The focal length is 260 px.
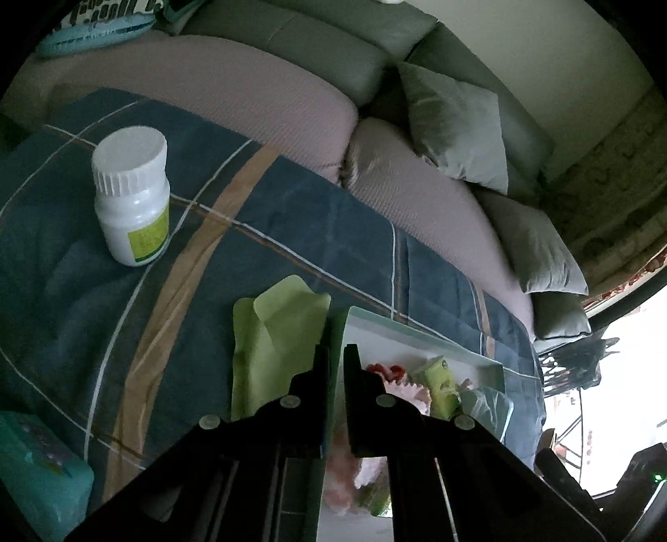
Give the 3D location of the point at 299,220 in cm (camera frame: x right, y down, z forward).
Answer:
(-3.3, -6.9, 25.8)

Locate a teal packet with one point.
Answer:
(37, 475)

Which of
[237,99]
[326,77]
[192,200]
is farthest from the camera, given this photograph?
[326,77]

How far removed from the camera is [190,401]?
0.14 m

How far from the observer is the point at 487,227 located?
0.61m

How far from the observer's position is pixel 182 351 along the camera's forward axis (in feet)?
0.50

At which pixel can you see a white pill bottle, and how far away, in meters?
(131,195), 0.104 meters

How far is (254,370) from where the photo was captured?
16.5 cm

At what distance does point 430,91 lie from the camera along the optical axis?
531 mm

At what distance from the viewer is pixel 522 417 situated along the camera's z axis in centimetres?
33.1

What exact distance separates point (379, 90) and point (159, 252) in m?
0.84

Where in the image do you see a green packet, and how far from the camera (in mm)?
[439,382], 230 mm

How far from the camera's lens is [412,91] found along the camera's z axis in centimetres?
55.7

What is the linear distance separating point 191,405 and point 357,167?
0.44 metres

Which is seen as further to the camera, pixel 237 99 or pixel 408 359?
pixel 237 99

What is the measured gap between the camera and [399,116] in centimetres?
67.4

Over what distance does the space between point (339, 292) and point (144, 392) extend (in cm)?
18.9

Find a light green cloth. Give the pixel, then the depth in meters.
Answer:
(271, 346), 0.180 meters

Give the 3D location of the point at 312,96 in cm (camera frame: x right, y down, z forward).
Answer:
(-4.6, -43.9, 47.1)

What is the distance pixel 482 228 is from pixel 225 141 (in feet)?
2.03

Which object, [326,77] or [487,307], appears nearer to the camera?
[487,307]
